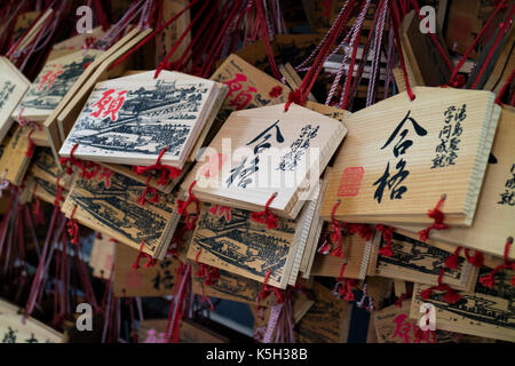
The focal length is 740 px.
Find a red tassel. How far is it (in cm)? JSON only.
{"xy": [184, 208], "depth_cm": 70.4}
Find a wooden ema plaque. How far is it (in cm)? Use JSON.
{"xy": [413, 158], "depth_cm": 57.0}
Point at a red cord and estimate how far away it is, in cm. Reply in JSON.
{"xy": [437, 221], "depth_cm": 53.2}
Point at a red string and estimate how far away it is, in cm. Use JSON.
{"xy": [337, 232], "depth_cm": 61.7}
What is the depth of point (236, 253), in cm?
68.3
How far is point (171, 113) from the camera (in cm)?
69.8
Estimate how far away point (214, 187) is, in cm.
65.1
